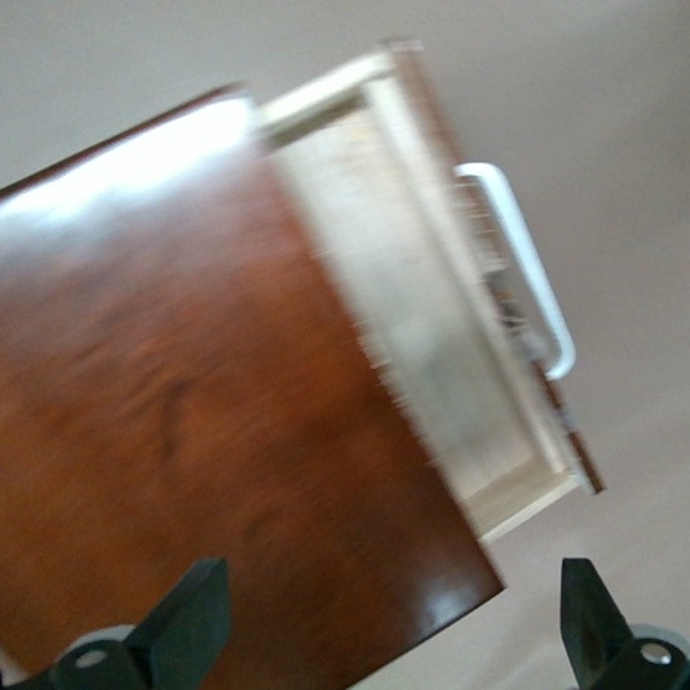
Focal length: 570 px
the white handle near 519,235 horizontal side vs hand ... right
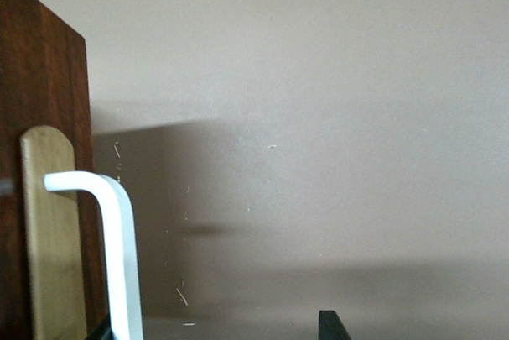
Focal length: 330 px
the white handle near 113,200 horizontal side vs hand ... left
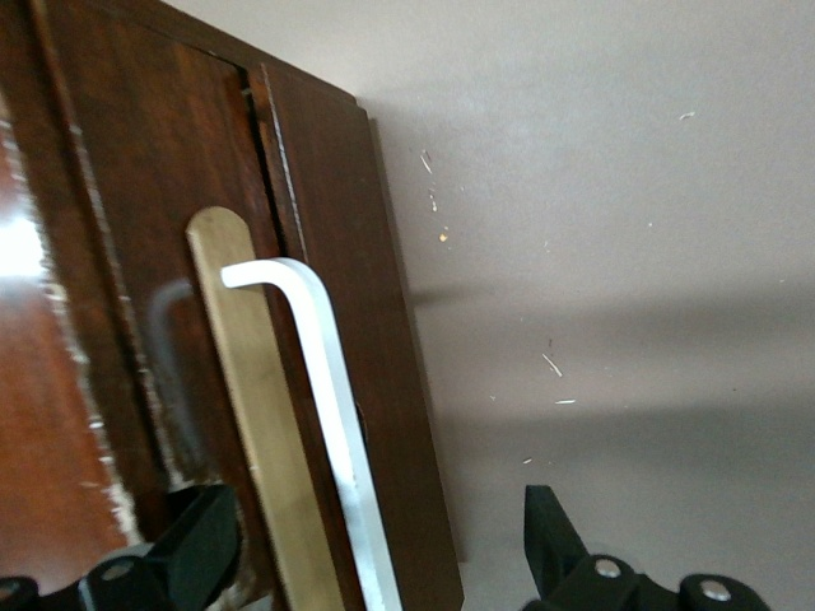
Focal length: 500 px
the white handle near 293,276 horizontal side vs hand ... left
